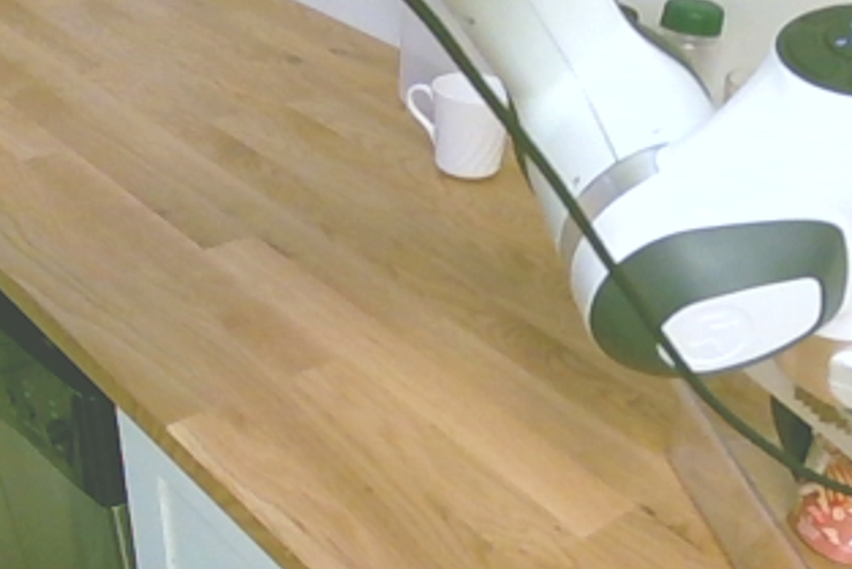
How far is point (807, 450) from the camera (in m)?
0.661
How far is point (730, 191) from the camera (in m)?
0.417
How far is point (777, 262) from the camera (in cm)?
41.7
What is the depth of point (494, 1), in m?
0.437
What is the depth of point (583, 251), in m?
0.450
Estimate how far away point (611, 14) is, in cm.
47.4
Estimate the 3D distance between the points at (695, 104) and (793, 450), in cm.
26.4
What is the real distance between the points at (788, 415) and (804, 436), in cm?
1.8
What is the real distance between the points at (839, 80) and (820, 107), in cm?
1.2
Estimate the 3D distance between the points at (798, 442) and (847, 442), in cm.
7.1
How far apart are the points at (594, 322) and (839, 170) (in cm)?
11.2
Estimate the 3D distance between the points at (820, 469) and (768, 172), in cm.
32.0
